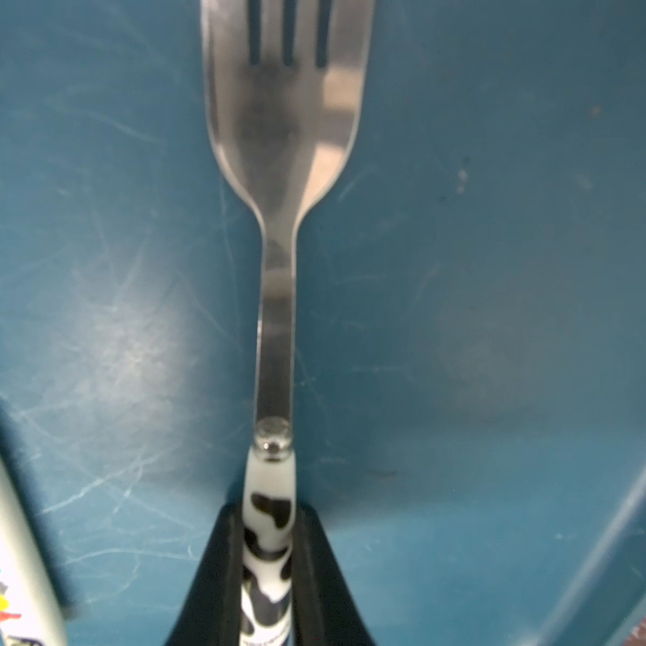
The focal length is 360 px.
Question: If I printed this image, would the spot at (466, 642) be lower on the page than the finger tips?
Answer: Yes.

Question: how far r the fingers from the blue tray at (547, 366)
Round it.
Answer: I estimate 3 in.

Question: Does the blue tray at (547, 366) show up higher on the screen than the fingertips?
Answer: Yes.

